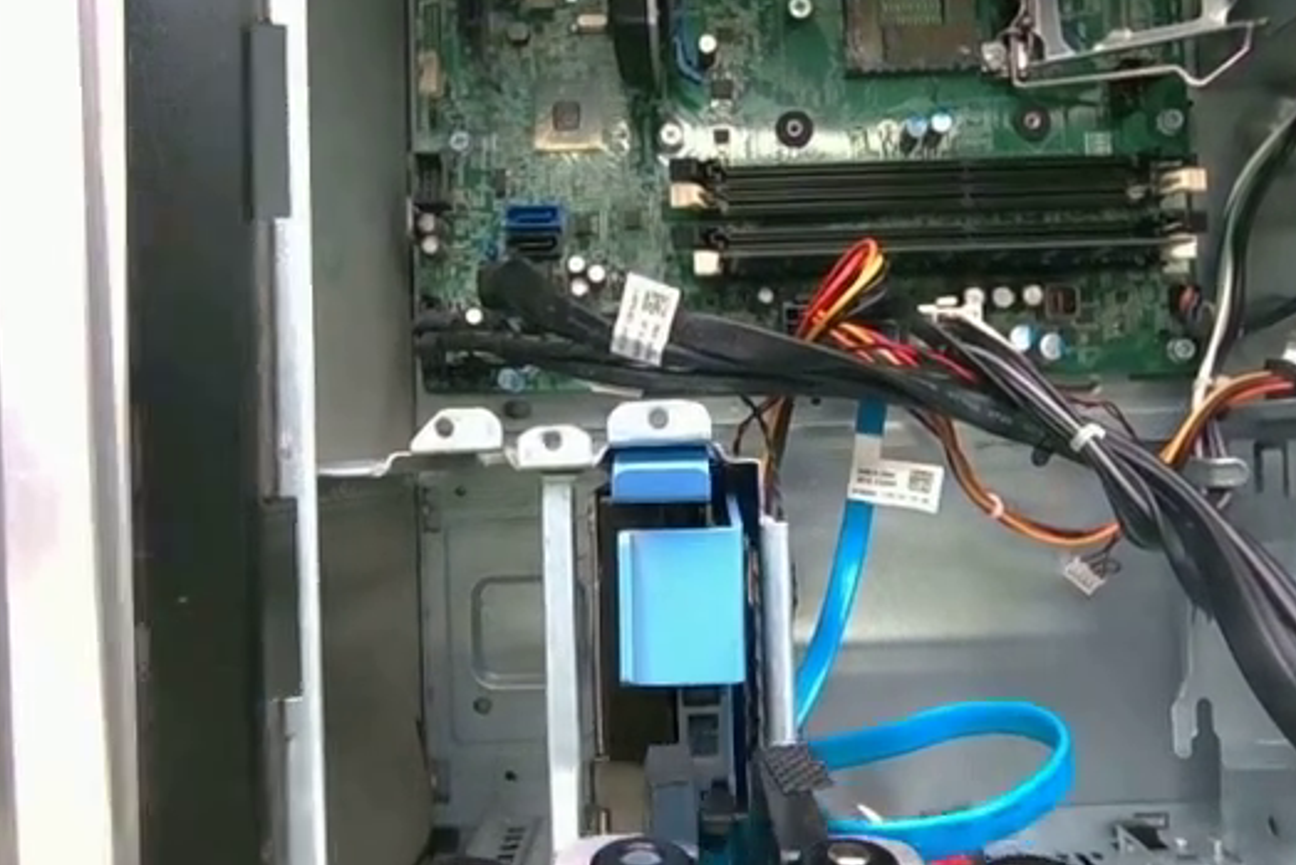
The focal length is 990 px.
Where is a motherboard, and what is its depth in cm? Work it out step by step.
Position in the image: (709, 33)
Edges: (412, 92), (1185, 92)
Size in pixels = 1185 − 412 = 773 px
Physical size ≈ 24.1 cm
Depth = focal length × physical size ÷ size in pixels = 990 × 24.1 ÷ 773 = 30.9 cm
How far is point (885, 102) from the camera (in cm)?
30.8
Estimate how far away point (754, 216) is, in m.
0.302
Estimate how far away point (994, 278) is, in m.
0.301
